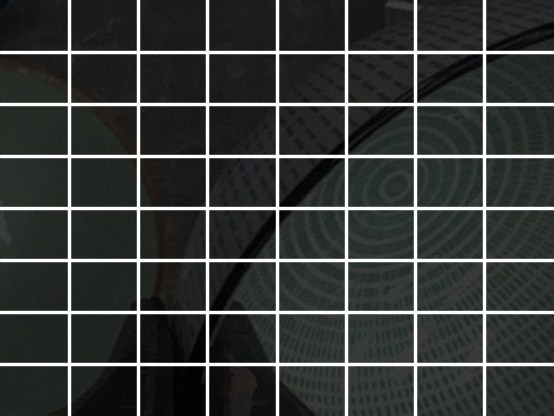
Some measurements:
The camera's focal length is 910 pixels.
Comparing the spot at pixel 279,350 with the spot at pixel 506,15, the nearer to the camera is the spot at pixel 506,15.
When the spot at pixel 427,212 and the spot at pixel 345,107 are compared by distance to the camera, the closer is the spot at pixel 345,107.
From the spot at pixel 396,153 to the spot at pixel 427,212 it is 1.8 centimeters.
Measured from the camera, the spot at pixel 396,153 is 15.7 centimeters away.
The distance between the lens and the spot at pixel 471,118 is 15.6 centimeters.
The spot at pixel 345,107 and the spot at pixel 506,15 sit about 2.4 centimeters from each other.
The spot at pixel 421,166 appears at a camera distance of 16.2 centimeters.
